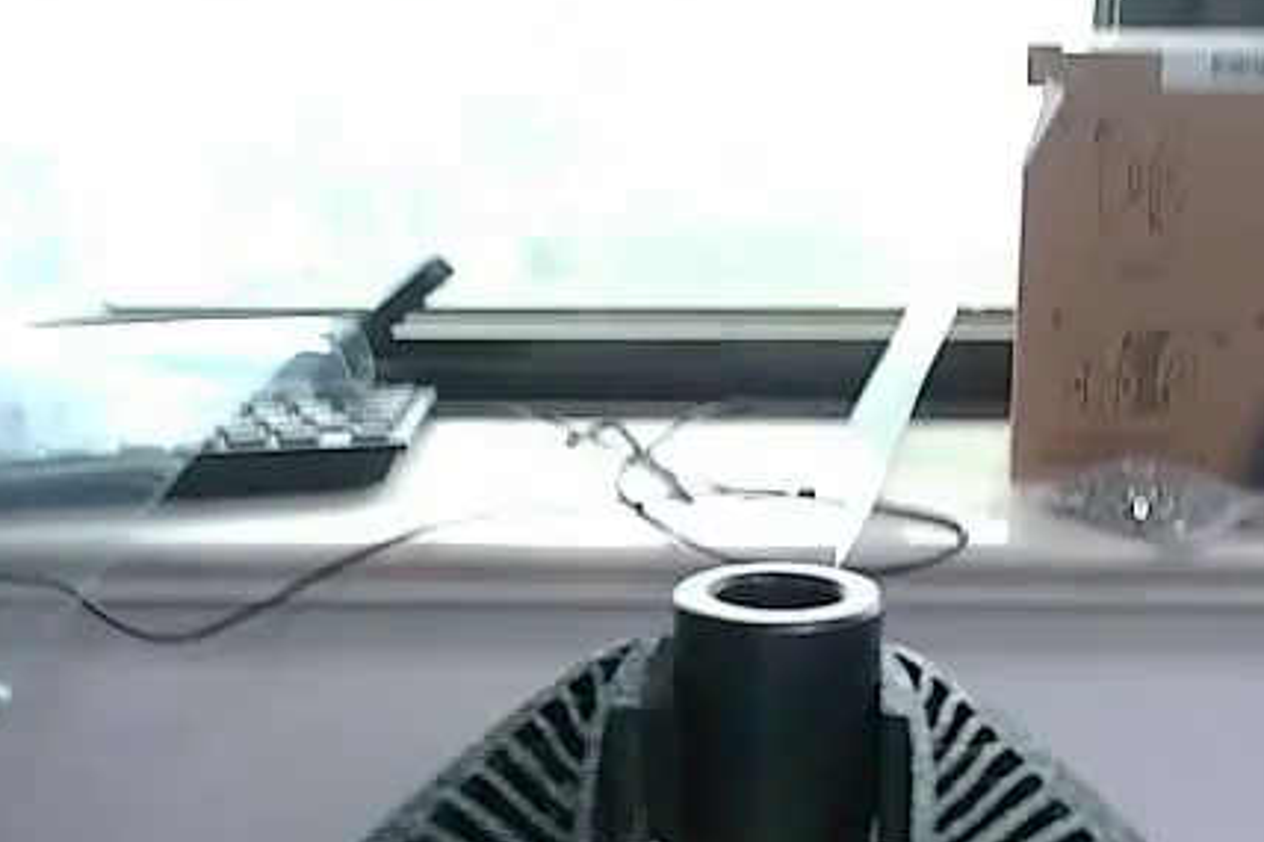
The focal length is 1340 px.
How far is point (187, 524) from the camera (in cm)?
50.9
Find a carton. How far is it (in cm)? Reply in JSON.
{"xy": [1259, 252], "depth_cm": 50.0}
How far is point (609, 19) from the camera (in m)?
0.73
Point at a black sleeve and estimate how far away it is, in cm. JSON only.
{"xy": [775, 796], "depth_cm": 12.5}
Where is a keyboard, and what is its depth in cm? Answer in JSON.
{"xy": [296, 426], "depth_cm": 54.4}
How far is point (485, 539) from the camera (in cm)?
50.0
